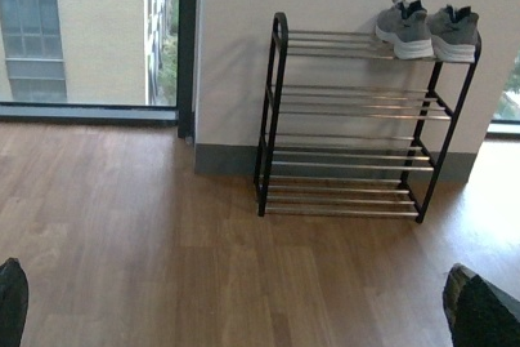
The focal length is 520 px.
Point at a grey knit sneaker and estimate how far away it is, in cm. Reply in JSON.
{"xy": [400, 26], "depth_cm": 110.5}
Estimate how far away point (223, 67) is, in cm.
125.7
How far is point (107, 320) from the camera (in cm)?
100.9
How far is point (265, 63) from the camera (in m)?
1.252
